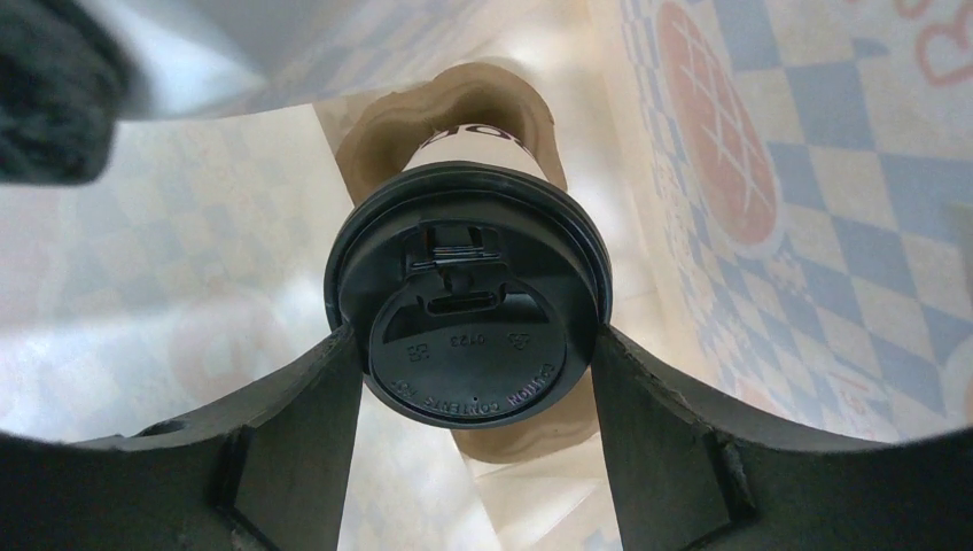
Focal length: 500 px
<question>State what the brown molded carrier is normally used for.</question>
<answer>It is used to hold drink cups steady while they are carried.</answer>
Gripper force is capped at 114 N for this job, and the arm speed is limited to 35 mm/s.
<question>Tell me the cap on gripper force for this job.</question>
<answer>The gripper force is capped at 114 N.</answer>
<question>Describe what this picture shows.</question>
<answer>Two black gripper fingers are at either side of a cup with a black lid, which sits over a brown molded carrier among white surfaces printed with blue checks and reddish shapes.</answer>
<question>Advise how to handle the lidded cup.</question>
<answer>Keep it upright and grip it gently so that it isn't crushed and nothing spills.</answer>
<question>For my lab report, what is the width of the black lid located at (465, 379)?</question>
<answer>I'd estimate 0.08 m.</answer>
